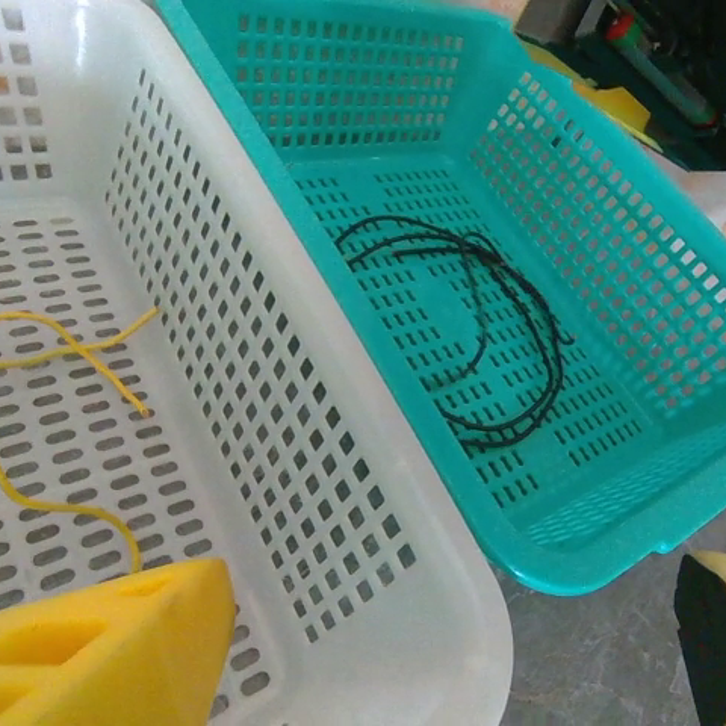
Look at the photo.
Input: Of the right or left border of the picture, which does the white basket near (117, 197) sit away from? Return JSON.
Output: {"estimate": "right"}
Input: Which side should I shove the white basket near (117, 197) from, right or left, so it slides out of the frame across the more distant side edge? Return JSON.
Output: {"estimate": "left"}
